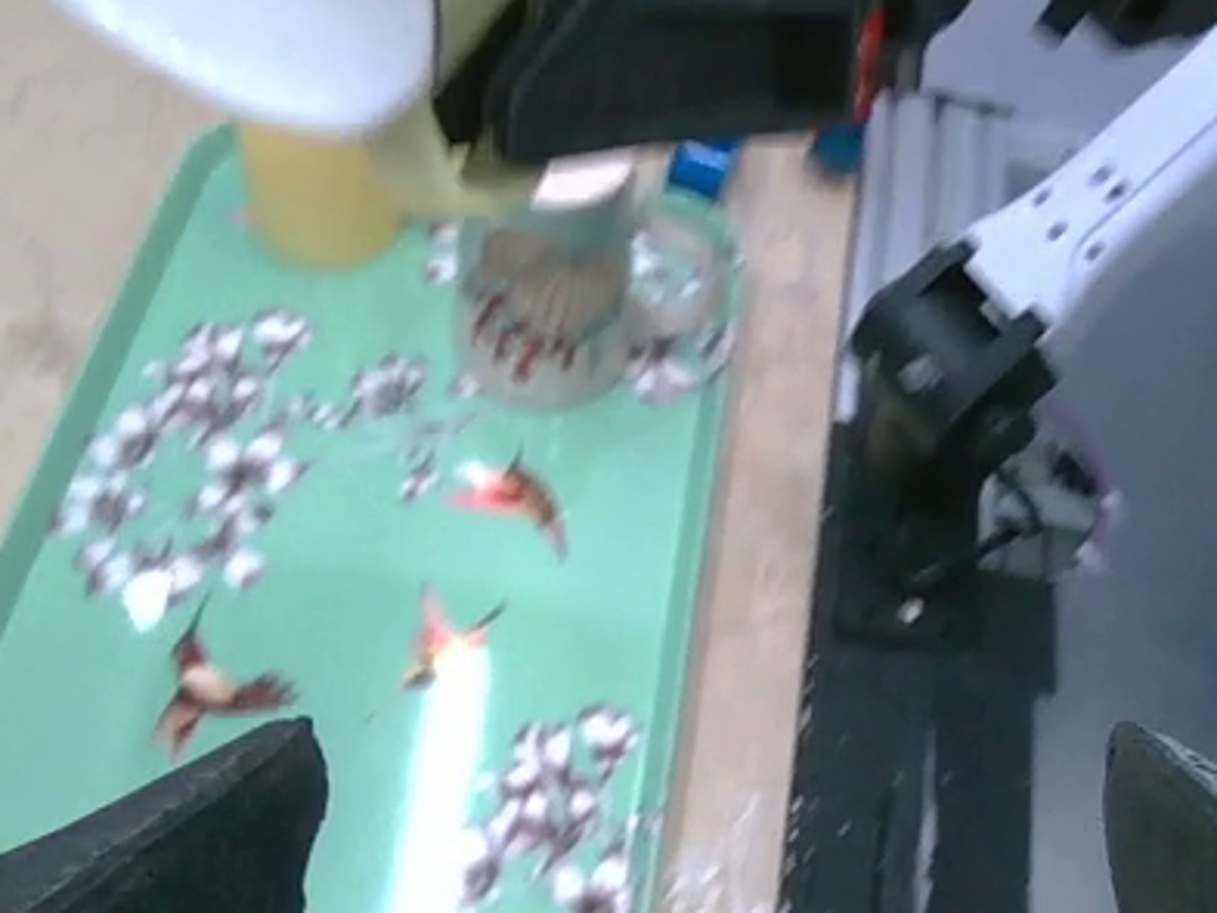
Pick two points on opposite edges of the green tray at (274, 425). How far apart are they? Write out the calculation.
Actual size ≈ 32.2 cm
Opposite edges: (29, 492), (669, 775)
Apparent size = √((669 − 29)² + (775 − 492)²) = 700 px
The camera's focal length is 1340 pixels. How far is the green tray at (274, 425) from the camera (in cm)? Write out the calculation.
Distance from the camera = focal length × actual size ÷ apparent size = 1340 × 32.2 ÷ 700 = 61.6 cm
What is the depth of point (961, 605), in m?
0.660
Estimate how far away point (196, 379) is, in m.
0.653
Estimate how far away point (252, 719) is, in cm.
57.4
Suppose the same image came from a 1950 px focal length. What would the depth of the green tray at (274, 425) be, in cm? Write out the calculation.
Distance from the camera = focal length × actual size ÷ apparent size = 1950 × 32.2 ÷ 700 = 89.7 cm
